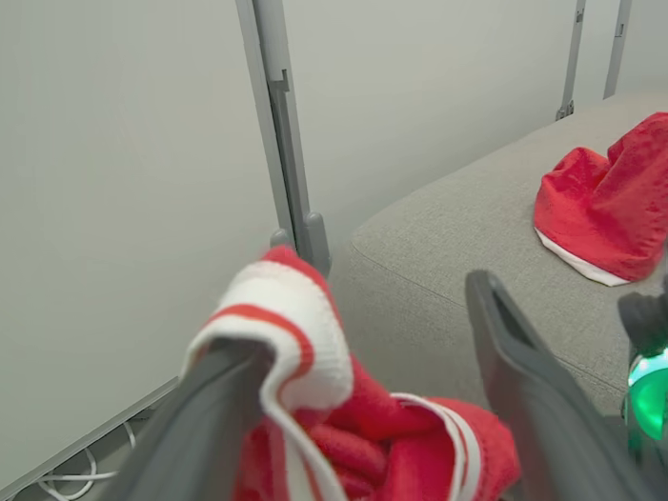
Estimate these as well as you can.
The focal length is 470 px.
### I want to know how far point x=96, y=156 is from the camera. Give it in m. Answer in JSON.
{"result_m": 0.611}

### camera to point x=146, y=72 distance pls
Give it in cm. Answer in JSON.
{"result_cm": 61.6}

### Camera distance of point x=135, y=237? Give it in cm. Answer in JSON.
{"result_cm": 67.7}

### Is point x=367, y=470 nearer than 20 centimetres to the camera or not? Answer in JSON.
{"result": true}

